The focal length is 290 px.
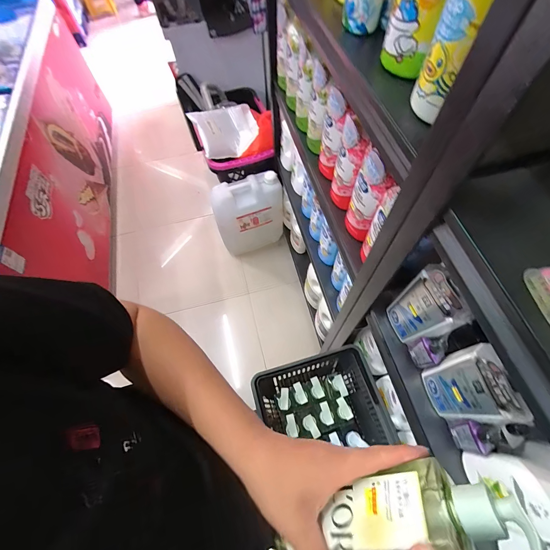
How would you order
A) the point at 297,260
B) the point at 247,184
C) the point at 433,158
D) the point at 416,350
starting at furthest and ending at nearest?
the point at 297,260 > the point at 247,184 > the point at 416,350 > the point at 433,158

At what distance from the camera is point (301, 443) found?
12.18 inches

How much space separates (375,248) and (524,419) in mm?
322

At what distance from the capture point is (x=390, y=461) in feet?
0.898

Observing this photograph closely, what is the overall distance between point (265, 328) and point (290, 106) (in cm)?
110.0

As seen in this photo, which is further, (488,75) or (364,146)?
(364,146)

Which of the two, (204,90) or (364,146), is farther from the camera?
(204,90)

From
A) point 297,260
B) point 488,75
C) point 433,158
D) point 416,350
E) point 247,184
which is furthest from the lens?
point 297,260

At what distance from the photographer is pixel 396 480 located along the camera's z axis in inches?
10.39

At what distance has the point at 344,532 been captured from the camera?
0.837 feet

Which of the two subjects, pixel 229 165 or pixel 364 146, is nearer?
pixel 364 146

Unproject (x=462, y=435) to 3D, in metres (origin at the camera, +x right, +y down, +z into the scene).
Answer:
(0.321, 0.275, 0.497)

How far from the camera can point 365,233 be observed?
0.683m

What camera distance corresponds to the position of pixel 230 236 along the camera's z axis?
5.232 feet

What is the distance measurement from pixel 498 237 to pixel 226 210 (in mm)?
1278

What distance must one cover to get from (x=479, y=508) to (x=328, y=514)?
0.127 meters

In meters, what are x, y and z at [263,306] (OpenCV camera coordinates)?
(-0.063, 0.179, 1.649)

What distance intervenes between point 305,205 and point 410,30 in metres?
0.779

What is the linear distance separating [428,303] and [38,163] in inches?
85.16

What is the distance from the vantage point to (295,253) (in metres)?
1.601

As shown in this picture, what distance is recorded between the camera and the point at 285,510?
26.1 centimetres

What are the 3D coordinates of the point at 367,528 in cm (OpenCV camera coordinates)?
(7.9, 21.6, 24.8)

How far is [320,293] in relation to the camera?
123.0cm
